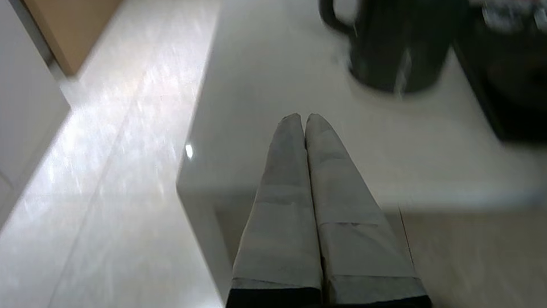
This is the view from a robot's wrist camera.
Range to point 173,11? Tell me briefly. Around 258.5 cm.
does point 50,9 exceed 90 cm in distance from the camera
(yes/no) yes
For this image, is the camera closer to point 75,263 or not, when compared with point 505,78? (yes/no) no
Estimate depth: point 205,108. Answer in a sentence. Point 205,108 sits about 51.8 cm away.
